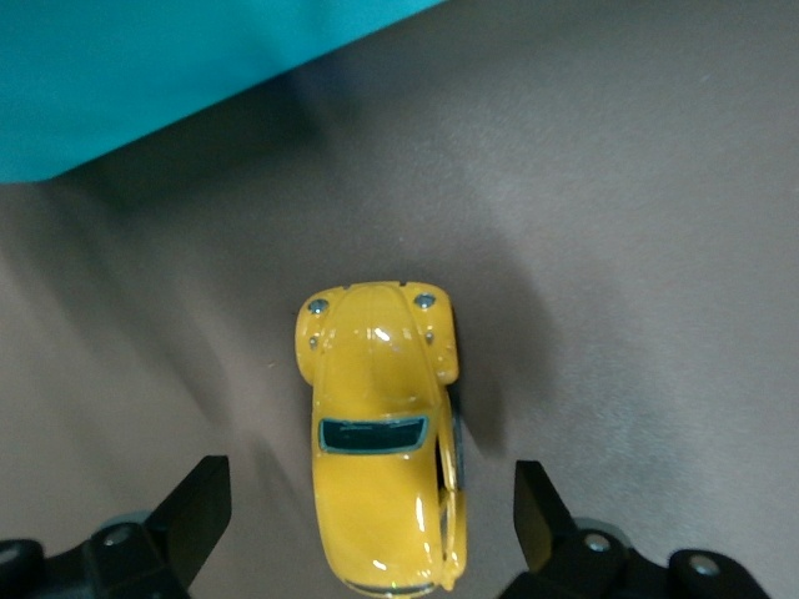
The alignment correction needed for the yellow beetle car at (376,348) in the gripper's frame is 0 cm to the right and 5 cm up.
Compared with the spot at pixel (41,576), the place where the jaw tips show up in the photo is higher.
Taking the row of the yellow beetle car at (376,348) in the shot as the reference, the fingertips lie below it.
